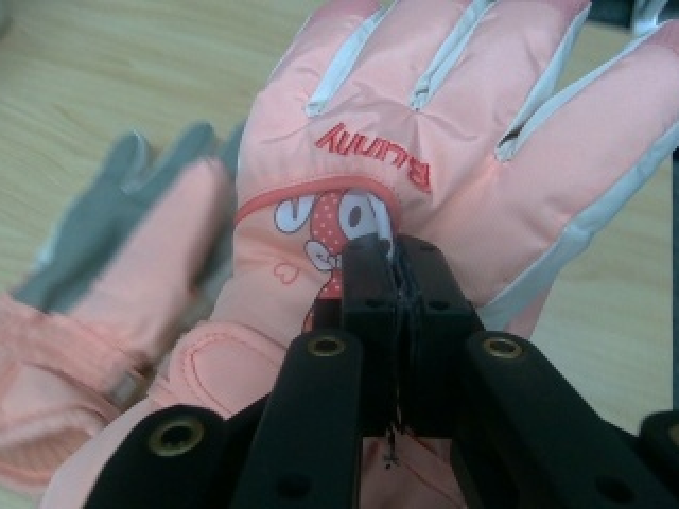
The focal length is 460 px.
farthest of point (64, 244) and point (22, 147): Point (22, 147).
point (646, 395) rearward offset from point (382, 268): 13.5 centimetres.
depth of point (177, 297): 20.6 centimetres.
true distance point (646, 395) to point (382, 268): 21.0 centimetres.
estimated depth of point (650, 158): 12.5 centimetres.
